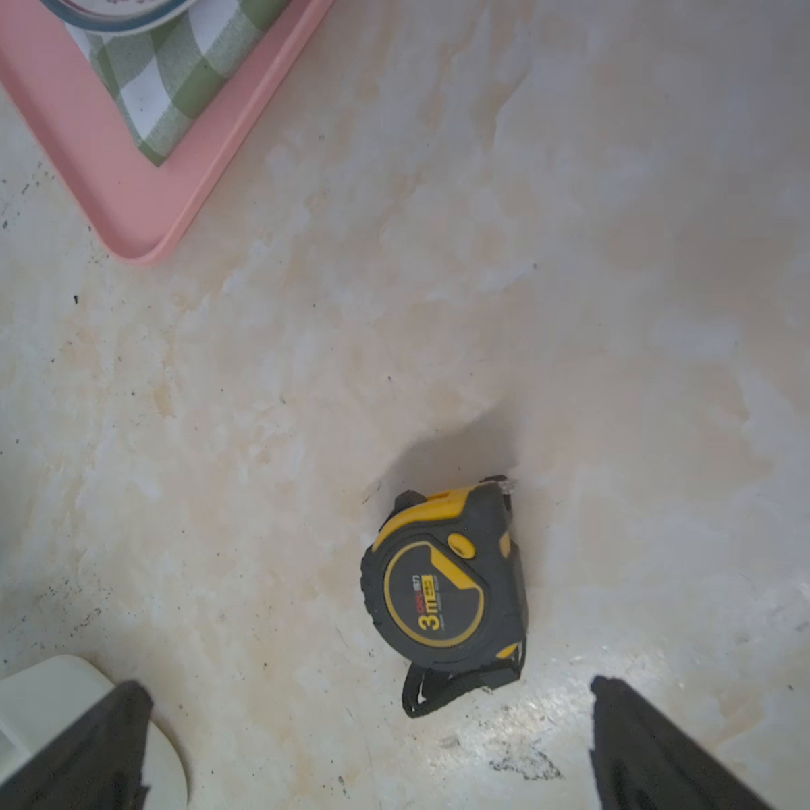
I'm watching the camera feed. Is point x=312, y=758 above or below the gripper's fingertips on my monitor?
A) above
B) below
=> B)
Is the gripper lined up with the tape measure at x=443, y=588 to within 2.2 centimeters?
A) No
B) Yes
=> A)
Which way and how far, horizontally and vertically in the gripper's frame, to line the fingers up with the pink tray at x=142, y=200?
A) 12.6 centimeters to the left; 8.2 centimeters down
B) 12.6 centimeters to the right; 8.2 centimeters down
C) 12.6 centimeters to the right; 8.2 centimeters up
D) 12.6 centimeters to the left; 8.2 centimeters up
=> D)
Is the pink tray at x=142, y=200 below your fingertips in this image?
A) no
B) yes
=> A)
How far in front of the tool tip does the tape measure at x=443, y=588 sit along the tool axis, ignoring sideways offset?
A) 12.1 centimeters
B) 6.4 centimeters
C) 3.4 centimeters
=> B)
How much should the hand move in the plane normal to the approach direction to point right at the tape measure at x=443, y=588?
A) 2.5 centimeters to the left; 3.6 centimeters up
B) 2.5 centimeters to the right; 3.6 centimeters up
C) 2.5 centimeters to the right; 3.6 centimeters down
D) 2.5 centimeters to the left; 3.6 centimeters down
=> C)
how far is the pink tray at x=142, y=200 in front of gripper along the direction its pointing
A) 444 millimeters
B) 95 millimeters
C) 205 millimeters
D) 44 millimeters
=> C)
